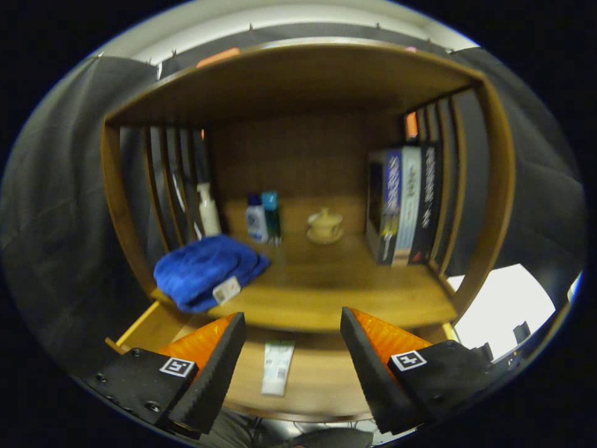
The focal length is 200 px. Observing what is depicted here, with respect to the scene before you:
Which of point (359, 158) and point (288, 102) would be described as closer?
point (288, 102)

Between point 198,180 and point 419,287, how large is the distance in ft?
1.922

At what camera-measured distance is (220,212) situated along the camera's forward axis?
63.0cm

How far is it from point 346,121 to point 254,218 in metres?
0.396

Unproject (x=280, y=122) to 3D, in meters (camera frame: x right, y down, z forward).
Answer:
(-0.047, -0.328, 0.505)

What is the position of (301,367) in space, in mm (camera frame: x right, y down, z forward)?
(8, 265, 252)

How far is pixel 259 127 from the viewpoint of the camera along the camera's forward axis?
0.518 m

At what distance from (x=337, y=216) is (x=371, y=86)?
363 millimetres

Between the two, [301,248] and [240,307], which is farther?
[301,248]

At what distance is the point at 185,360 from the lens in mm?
64

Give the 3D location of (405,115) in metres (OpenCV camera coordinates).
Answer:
(0.282, -0.328, 0.405)

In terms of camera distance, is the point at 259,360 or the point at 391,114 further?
the point at 391,114

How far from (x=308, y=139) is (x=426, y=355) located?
565 millimetres

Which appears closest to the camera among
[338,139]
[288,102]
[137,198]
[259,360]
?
[259,360]

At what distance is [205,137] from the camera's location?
19.80 inches

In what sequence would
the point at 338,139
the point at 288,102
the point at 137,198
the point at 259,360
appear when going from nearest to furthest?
the point at 259,360
the point at 288,102
the point at 338,139
the point at 137,198

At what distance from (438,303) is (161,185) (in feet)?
1.958

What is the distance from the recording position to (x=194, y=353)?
0.259ft

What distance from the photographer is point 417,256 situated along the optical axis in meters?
0.380

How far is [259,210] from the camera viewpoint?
51.0cm

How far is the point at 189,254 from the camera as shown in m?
0.352

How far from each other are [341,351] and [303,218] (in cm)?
42.2

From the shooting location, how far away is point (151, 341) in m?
0.249
